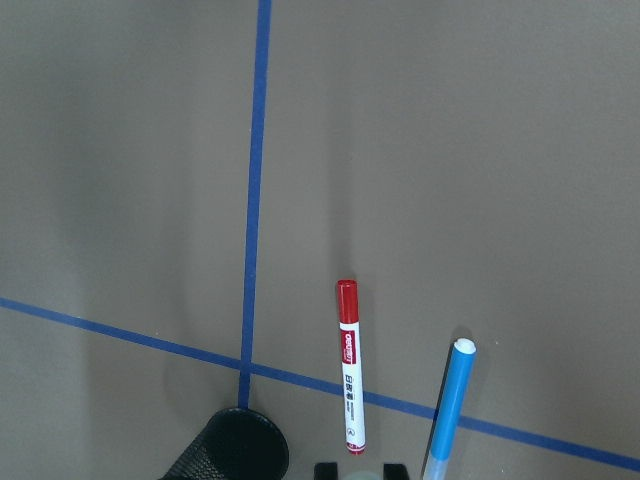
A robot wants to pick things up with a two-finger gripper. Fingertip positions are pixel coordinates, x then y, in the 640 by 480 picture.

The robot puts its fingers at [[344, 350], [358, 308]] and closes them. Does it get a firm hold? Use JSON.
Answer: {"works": false, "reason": "too_narrow"}

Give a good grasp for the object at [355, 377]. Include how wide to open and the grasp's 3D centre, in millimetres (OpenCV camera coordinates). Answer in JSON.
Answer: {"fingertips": [[332, 365], [376, 368]], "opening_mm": 36, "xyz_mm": [27, 102, 366]}

